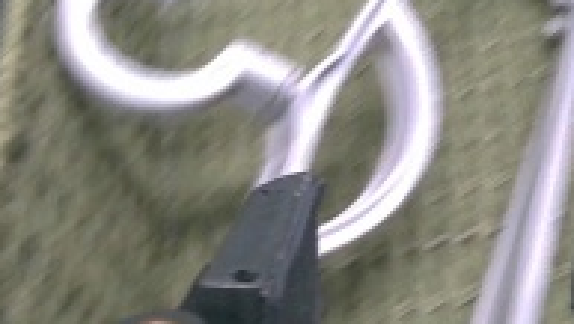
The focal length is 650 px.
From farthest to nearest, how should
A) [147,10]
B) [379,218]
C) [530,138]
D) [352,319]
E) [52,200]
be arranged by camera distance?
[147,10] → [530,138] → [352,319] → [379,218] → [52,200]

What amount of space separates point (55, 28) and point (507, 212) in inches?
6.99

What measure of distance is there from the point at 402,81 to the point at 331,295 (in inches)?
3.48

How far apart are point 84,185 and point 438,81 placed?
16.6cm

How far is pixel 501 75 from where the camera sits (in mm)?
295

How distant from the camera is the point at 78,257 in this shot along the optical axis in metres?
0.197

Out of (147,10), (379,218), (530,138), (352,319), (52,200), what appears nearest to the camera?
(52,200)

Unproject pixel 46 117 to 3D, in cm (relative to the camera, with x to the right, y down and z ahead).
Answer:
(-6.8, -1.3, 19.7)

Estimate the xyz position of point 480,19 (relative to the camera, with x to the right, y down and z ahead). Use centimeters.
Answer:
(9.7, -7.2, 31.6)

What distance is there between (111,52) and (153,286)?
0.098 m

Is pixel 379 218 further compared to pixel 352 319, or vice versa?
pixel 352 319

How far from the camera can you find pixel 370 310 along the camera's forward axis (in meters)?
0.244

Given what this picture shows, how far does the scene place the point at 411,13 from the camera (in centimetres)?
32.7

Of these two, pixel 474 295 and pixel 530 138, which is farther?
pixel 530 138

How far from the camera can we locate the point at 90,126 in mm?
233

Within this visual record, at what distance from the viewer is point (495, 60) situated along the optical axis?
300 mm

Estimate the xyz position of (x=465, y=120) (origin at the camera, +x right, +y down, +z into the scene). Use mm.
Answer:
(81, -19, 284)

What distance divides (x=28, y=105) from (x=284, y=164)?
8.2 cm

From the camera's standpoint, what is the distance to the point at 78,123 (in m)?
0.221

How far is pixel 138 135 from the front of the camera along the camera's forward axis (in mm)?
287

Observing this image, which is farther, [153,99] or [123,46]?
[123,46]

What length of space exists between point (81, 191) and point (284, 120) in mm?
71

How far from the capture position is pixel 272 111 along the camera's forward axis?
9.30 inches
